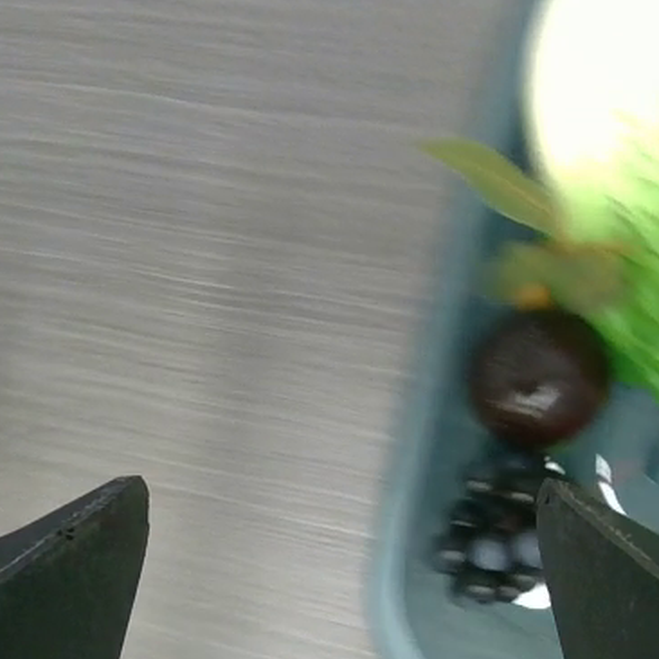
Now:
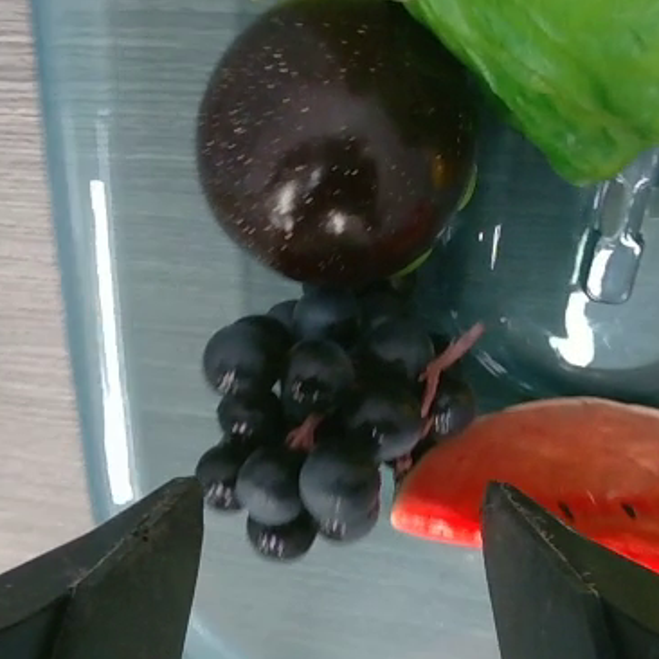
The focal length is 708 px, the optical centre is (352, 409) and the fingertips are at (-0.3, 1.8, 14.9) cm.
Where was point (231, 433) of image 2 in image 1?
[454, 524]
